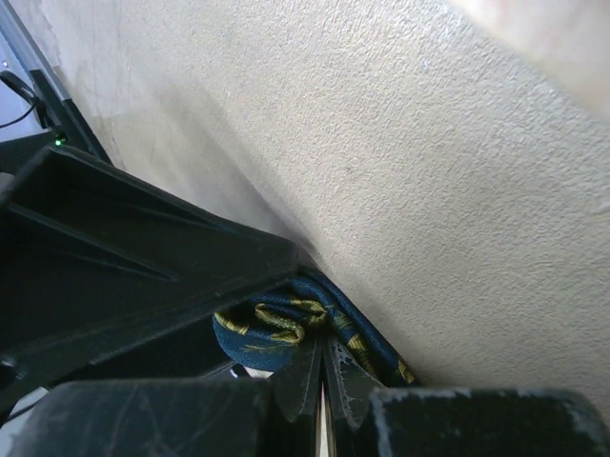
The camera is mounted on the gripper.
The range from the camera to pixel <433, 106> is 8.2 centimeters.
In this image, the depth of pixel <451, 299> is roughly 10.0 centimeters.
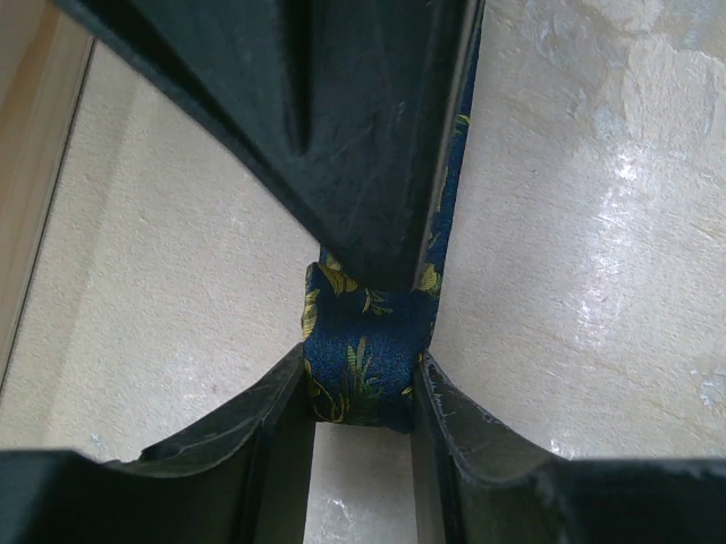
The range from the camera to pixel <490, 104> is 15.5 centimeters.
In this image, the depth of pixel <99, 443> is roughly 16.7 centimeters.
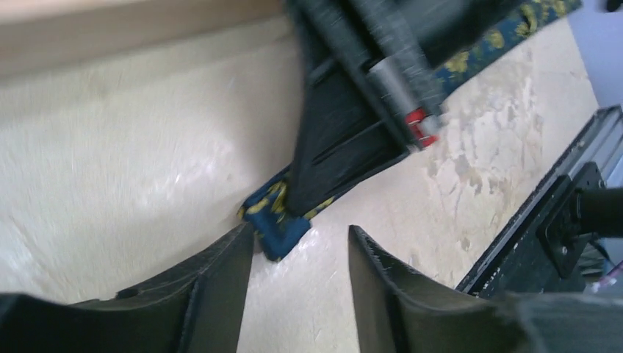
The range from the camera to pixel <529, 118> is 40.5 centimeters.
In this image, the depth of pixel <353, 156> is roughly 17.8 centimeters.
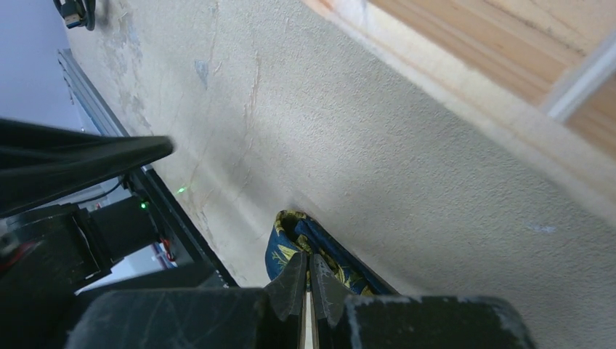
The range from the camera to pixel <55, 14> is 42.6 centimeters.
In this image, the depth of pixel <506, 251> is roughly 10.0 centimeters.
